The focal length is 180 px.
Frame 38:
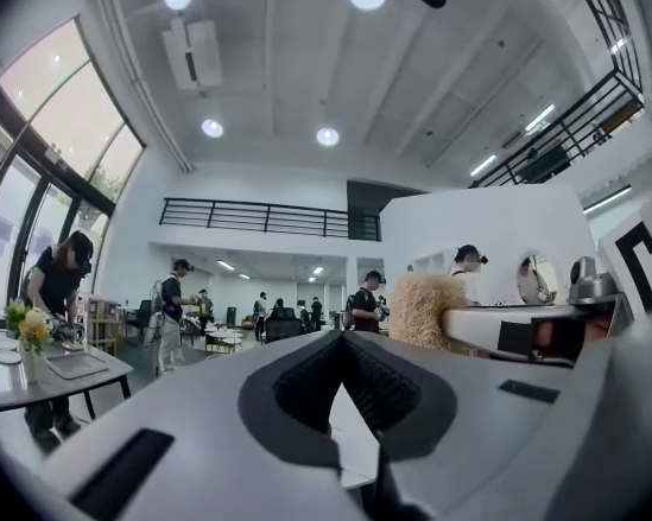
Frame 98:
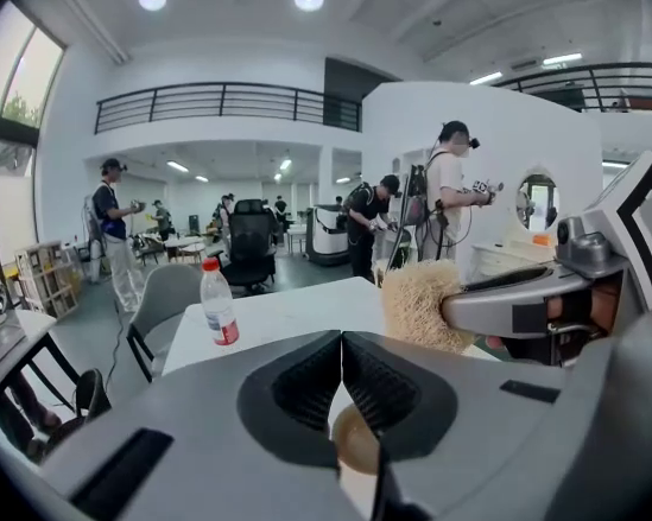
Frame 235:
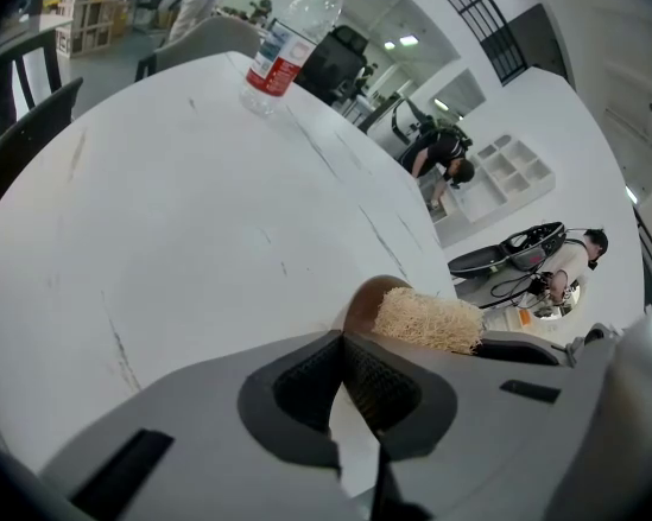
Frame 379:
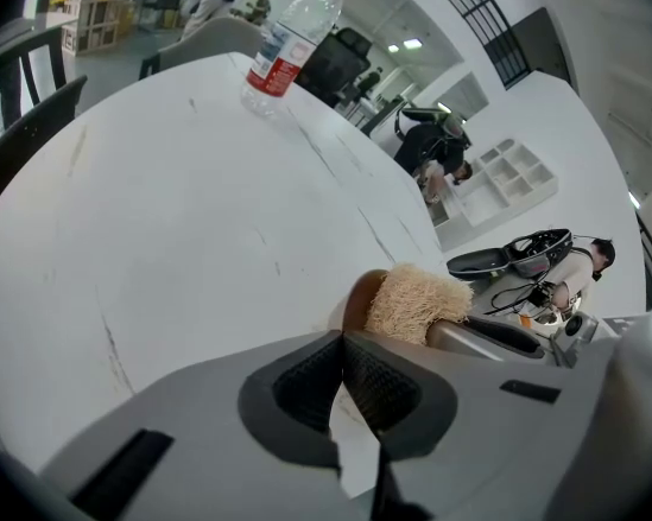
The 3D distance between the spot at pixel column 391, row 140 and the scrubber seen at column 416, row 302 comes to 281 centimetres.
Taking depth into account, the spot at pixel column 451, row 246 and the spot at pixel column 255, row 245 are 241 centimetres apart.
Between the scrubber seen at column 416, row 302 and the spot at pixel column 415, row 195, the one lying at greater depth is the spot at pixel column 415, row 195.
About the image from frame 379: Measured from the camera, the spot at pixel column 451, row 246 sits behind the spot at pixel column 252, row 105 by 173 centimetres.
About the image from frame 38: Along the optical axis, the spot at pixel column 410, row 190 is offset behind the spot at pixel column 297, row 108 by 179 centimetres.
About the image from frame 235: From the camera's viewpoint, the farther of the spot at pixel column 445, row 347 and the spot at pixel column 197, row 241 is the spot at pixel column 197, row 241.
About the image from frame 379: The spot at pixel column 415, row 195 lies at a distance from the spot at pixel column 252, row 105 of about 50 centimetres.
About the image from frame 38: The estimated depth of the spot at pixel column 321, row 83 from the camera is 286 centimetres.
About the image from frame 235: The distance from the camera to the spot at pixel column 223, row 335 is 11 centimetres.
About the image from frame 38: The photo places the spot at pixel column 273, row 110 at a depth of 341 centimetres.
